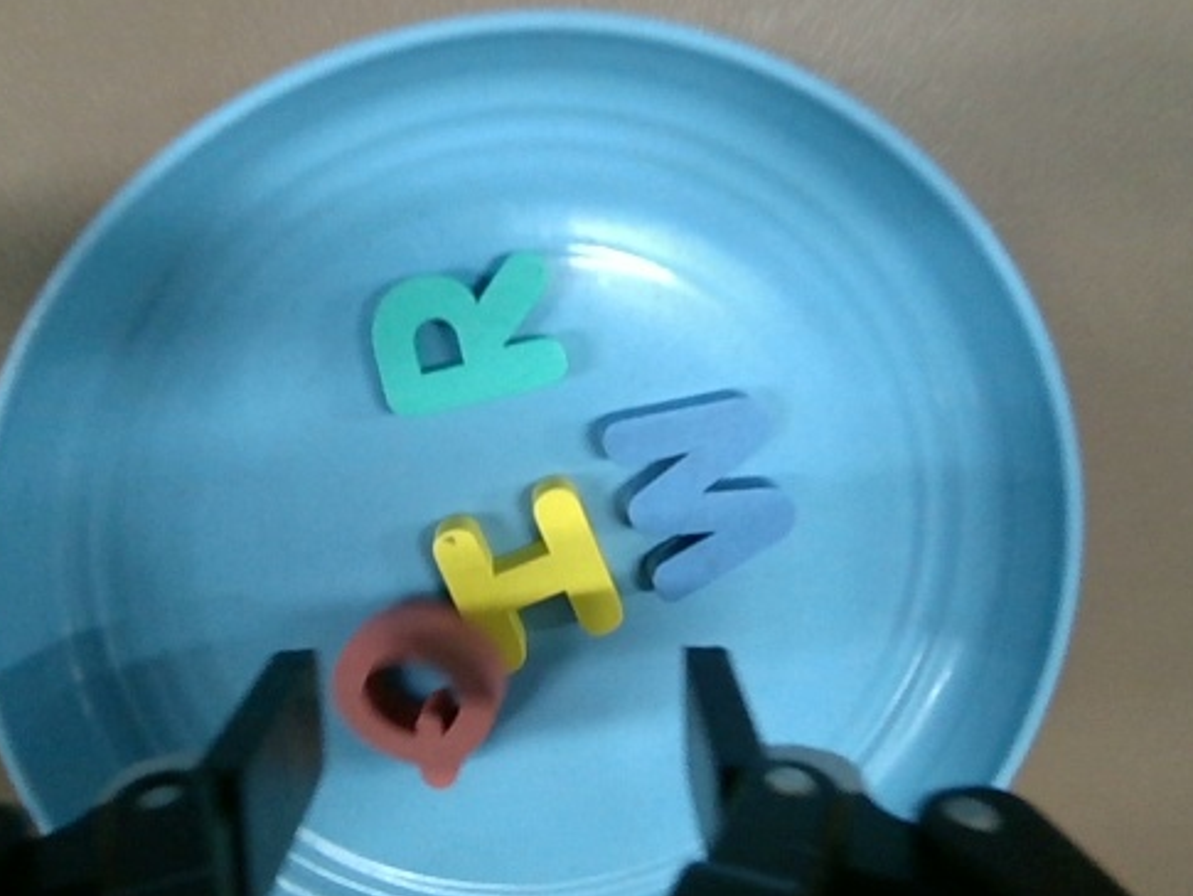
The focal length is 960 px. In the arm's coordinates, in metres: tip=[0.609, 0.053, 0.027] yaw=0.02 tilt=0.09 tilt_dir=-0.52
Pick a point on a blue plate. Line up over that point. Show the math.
Blue plate: pixel (217, 385)
Spot straight below the gripper: (498, 634)
Gap right in the image ≈ -0.049 m
Gap up in the image ≈ 0.049 m
Image right, in the arm's axes = (cos(yaw), sin(yaw)) = (cos(0.02), sin(0.02)) = (1.000, 0.020)
Image up, in the arm's axes = (-sin(yaw), cos(yaw)) = (-0.020, 1.000)
Move = gap right × image right + gap up × image up = -0.049 × (1.000, 0.020) + 0.049 × (-0.020, 1.000) = (-0.050, 0.048) m
New position = tip + move = (0.609, 0.053) + (-0.050, 0.048) = (0.559, 0.101) m
Length of the move = √((-0.050)² + 0.048²) = 0.069 m
Lined up before moving (within 0.02 m)? 0.069 ≥ 0.02, so no
